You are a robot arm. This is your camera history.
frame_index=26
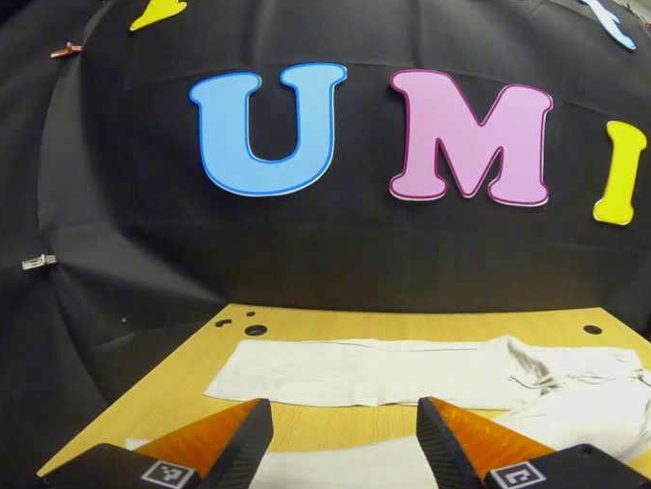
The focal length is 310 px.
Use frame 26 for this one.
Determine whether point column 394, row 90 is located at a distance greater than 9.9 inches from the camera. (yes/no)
yes

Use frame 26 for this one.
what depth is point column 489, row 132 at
The camera is separated from point column 489, row 132 by 20 inches.

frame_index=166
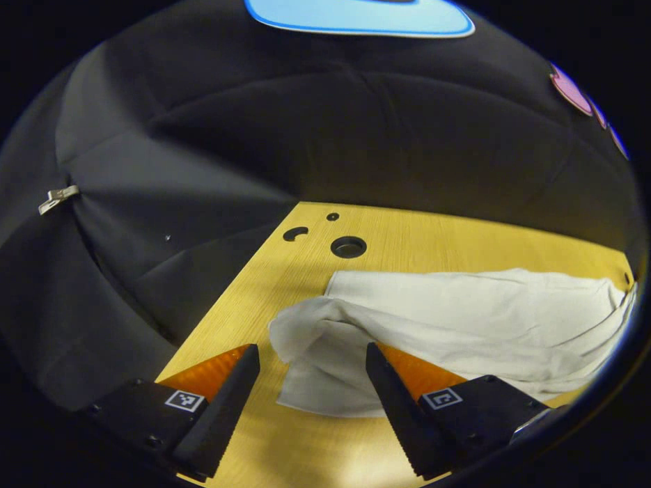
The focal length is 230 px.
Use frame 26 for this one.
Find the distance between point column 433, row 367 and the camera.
Seen from the camera, point column 433, row 367 lies at a depth of 19 inches.

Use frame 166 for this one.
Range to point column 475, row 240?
Measured from the camera, point column 475, row 240 is 12 inches away.

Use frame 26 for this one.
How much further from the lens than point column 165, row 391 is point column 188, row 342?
Relative to point column 165, row 391, point column 188, row 342 is further back by 7 inches.

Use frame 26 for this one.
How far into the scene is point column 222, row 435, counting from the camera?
Seen from the camera, point column 222, row 435 lies at a depth of 4 inches.

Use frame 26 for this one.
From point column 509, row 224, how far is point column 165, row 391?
The vector from point column 509, row 224 to point column 165, row 391 has a length of 31 inches.

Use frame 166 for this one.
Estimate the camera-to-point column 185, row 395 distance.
The estimated depth of point column 185, row 395 from the camera is 2 inches.

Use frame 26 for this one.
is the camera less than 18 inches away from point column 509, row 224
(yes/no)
no

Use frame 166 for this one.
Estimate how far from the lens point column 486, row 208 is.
The depth of point column 486, row 208 is 13 inches.

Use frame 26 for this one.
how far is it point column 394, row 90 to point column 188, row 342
Straight-line distance, point column 394, row 90 to point column 188, row 342: 29 inches.

